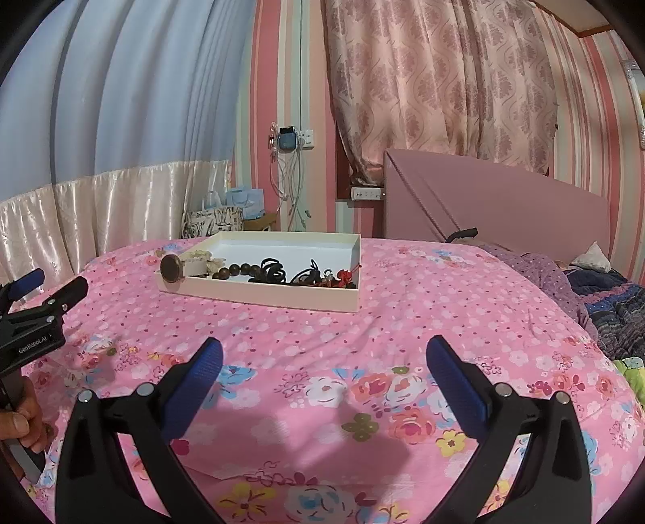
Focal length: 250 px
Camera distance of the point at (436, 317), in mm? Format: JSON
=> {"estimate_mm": 278}
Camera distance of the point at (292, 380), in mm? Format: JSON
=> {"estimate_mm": 201}
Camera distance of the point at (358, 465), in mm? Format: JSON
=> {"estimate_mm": 124}
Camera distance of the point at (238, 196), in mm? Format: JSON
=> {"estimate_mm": 1130}
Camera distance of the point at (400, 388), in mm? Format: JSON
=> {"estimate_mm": 186}
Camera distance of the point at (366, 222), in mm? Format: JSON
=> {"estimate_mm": 1219}
